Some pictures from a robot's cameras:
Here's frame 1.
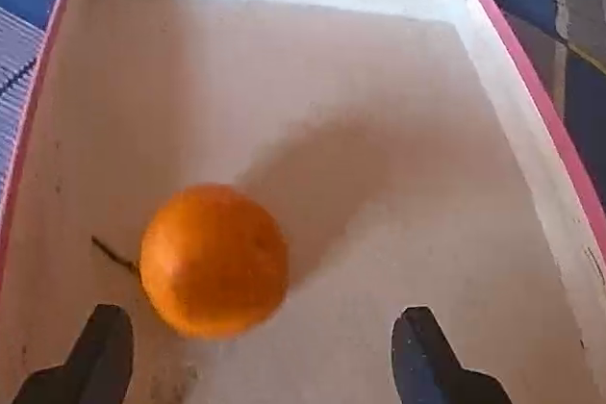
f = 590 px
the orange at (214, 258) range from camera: 14.0 cm
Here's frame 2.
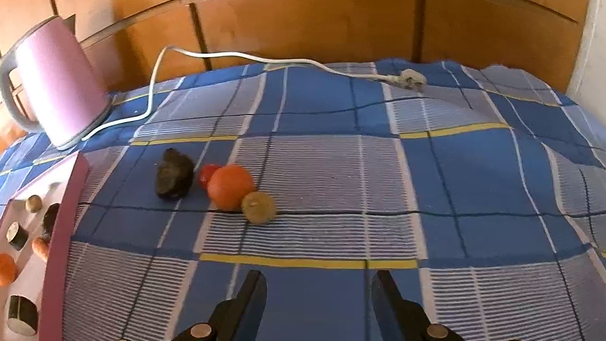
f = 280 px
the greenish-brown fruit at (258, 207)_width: 2.7 cm
